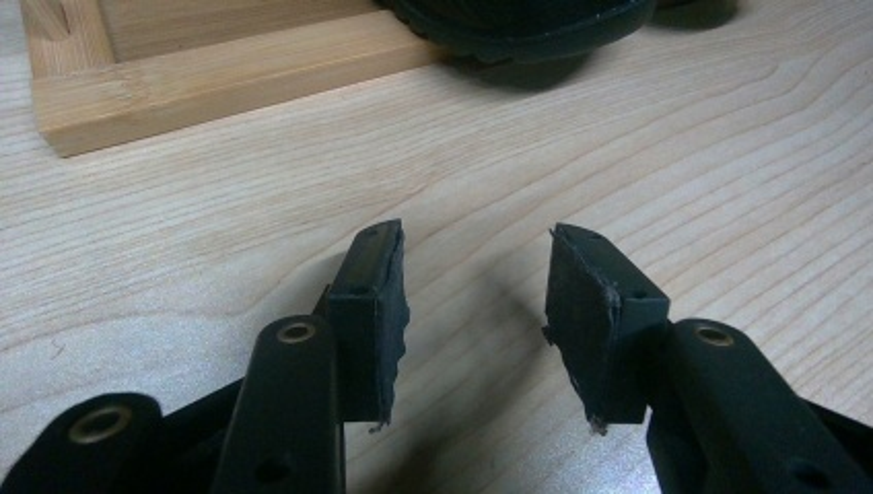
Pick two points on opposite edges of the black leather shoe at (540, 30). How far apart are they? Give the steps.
True span ≈ 6.9 cm
Edge pixels: (412, 30), (635, 30)
Apparent span = 635 - 412 = 223 px
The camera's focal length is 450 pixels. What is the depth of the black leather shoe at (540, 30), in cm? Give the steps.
Distance = focal length × true span / apparent span = 450 × 6.9 / 223 = 13.9 cm
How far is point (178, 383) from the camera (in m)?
0.096
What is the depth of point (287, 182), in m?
0.125
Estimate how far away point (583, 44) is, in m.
0.129
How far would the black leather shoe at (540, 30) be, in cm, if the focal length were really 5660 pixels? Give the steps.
Distance = focal length × true span / apparent span = 5660 × 6.9 / 223 = 175.1 cm
